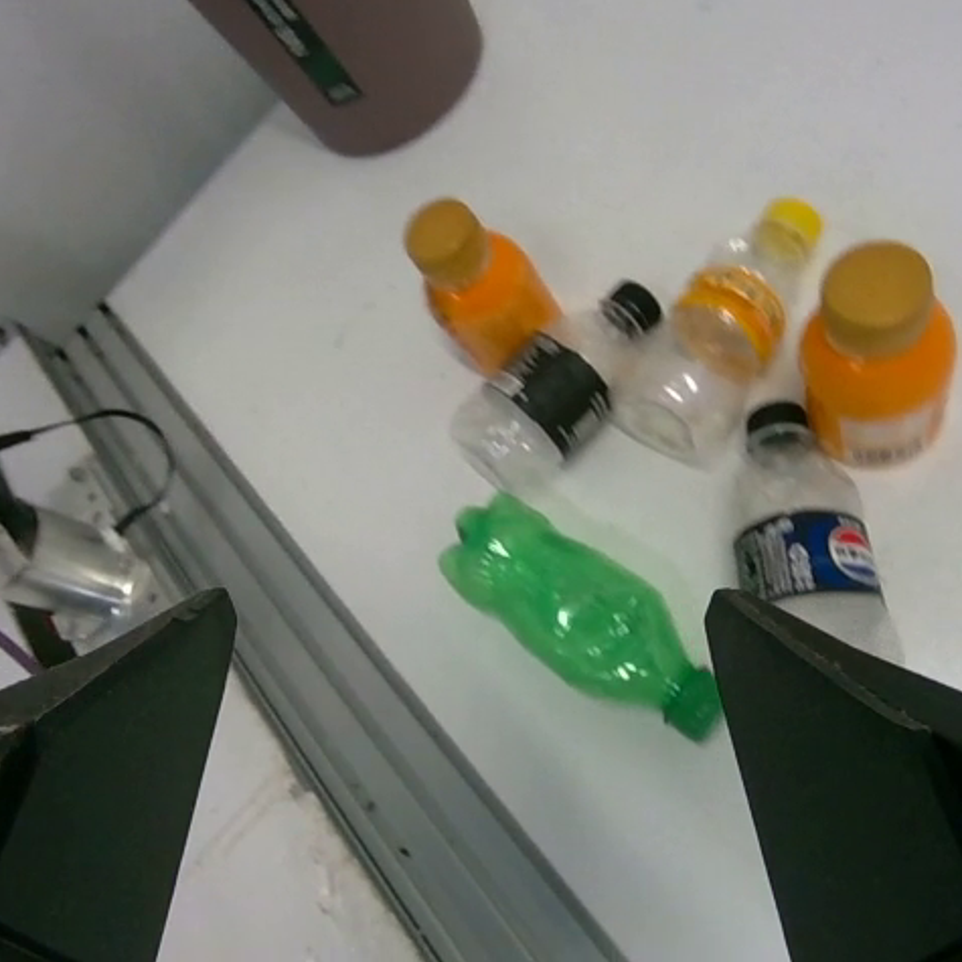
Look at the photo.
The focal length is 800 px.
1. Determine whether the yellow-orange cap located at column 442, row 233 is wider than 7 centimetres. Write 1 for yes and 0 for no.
0
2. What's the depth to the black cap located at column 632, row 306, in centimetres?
43.6 centimetres.
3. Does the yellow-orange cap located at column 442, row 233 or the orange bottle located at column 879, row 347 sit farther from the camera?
The yellow-orange cap.
